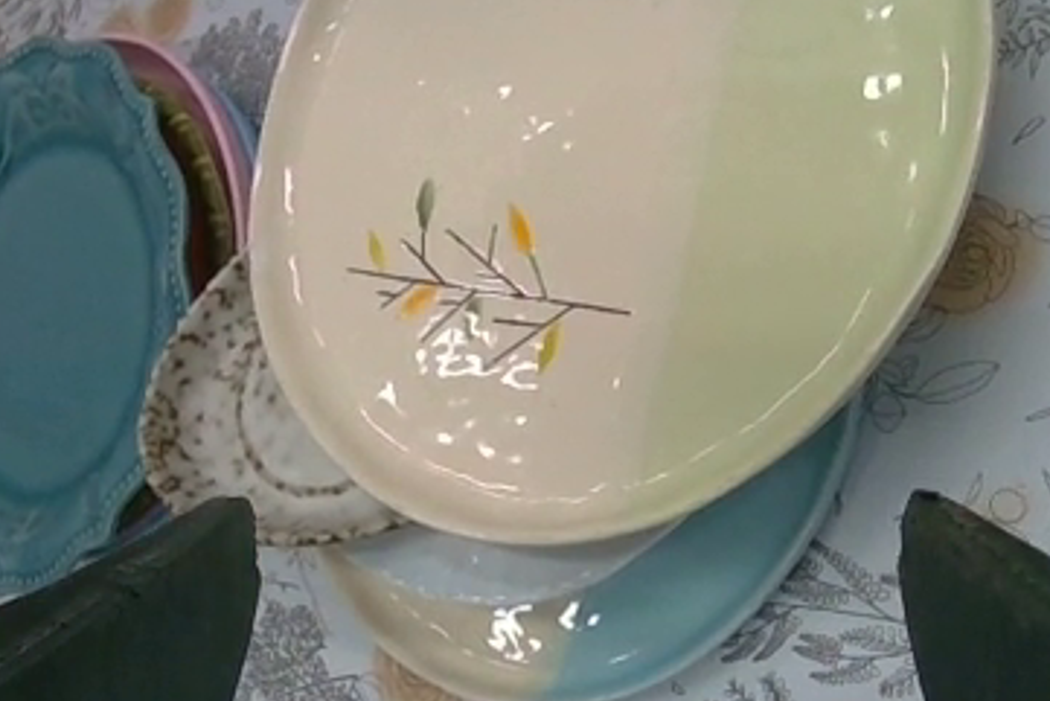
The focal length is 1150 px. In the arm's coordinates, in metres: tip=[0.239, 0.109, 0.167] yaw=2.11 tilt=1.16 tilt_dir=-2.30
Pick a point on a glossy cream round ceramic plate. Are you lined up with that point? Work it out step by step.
Glossy cream round ceramic plate: pixel (629, 97)
Spot straight below the gripper: (951, 558)
Offset right in the picture ≈ -0.053 m
Offset up in the picture ≈ 0.110 m
Picture right, in the arm's axes = (cos(yaw), sin(yaw)) = (cos(2.11), sin(2.11)) = (-0.513, 0.858)
Picture up, in the arm's axes = (-sin(yaw), cos(yaw)) = (-0.858, -0.513)
Move = offset right × picture right + offset up × picture up = -0.053 × (-0.513, 0.858) + 0.110 × (-0.858, -0.513) = (-0.067, -0.102) m
New position = tip + move = (0.239, 0.109) + (-0.067, -0.102) = (0.172, 0.007) m
Length of the move = √((-0.067)² + (-0.102)²) = 0.122 m
Lined up (within 0.02 m)? 0.122 ≥ 0.02, so no
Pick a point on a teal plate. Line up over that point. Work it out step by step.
Teal plate: pixel (36, 274)
Spot straight below the gripper: (951, 558)
Offset right in the picture ≈ -0.326 m
Offset up in the picture ≈ 0.112 m
Picture right, in the arm's axes = (cos(yaw), sin(yaw)) = (cos(2.11), sin(2.11)) = (-0.513, 0.858)
Picture up, in the arm's axes = (-sin(yaw), cos(yaw)) = (-0.858, -0.513)
Move = offset right × picture right + offset up × picture up = -0.326 × (-0.513, 0.858) + 0.112 × (-0.858, -0.513) = (0.071, -0.337) m
New position = tip + move = (0.239, 0.109) + (0.071, -0.337) = (0.310, -0.228) m
Length of the move = √(0.071² + (-0.337)²) = 0.344 m
Lined up to begin with (within 0.02 m)? 0.344 ≥ 0.02, so no
